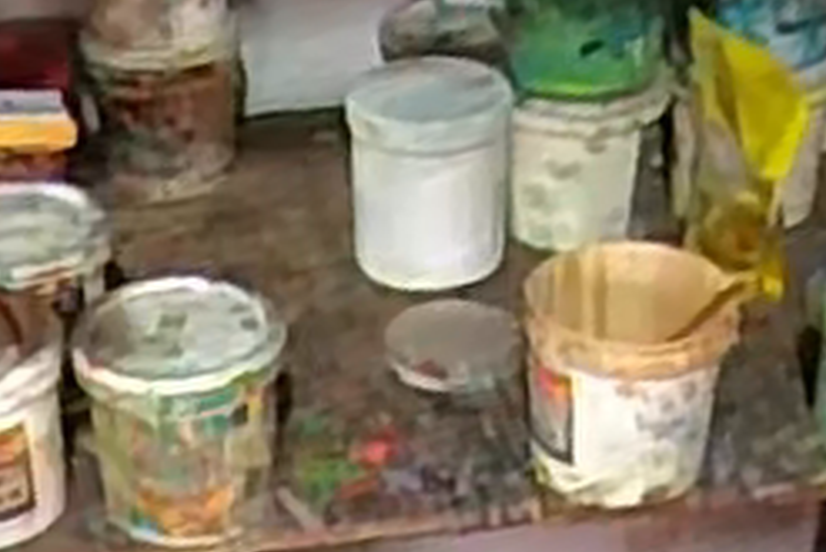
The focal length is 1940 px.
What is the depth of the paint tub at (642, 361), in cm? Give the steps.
Edge pixels: (632, 240), (632, 508)
True span ≈ 16.8 cm
Span in the image = 508 - 240 = 268 px
Distance from the camera = focal length × true span / span in the image = 1940 × 16.8 / 268 = 121.6 cm
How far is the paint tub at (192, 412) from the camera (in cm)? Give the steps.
Edge pixels: (178, 275), (178, 548)
True span ≈ 17.1 cm
Span in the image = 548 - 275 = 273 px
Distance from the camera = focal length × true span / span in the image = 1940 × 17.1 / 273 = 121.5 cm
